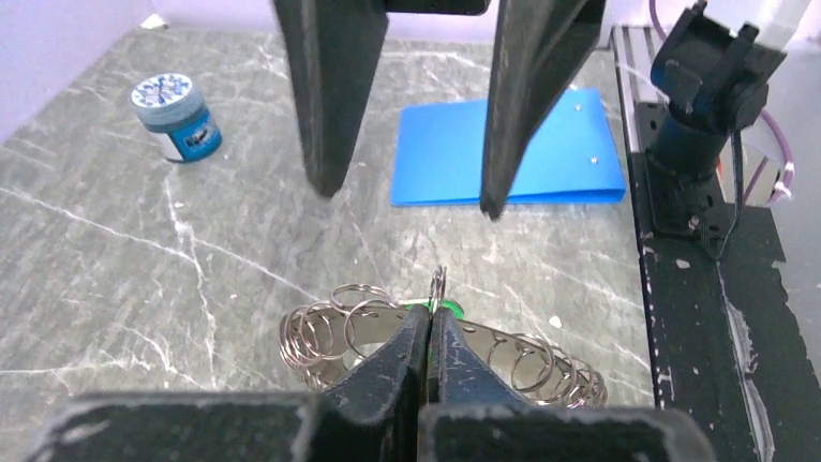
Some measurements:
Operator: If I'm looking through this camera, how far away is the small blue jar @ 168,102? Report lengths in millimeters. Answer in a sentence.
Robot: The distance from the camera to the small blue jar @ 168,102 is 453 millimeters.
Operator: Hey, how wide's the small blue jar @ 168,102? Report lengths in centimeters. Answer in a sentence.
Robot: The small blue jar @ 168,102 is roughly 6.1 centimeters across.
